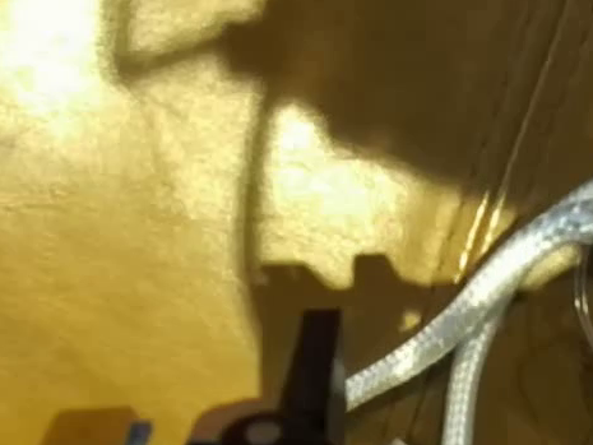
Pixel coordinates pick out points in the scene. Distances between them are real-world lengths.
What's the as-the-crow-flies distance from the spot at pixel column 264, row 0 to the spot at pixel column 14, row 29? Tell me briefly.
About 5.6 cm, straight-line.

For this image, determine the depth of the spot at pixel column 550, row 277. Tell me briefly.
18.8 cm or so.

How far is the spot at pixel column 536, row 352 from me, looking through this camera? Answer in a sentence.
I'd say 19.0 cm.

What's the 3D distance the spot at pixel column 45, row 144 to the spot at pixel column 309, row 286? Tell me briefly.
Somewhere around 6.6 cm.

please estimate depth for the spot at pixel column 264, row 0
Tell me briefly.
About 20.1 cm.

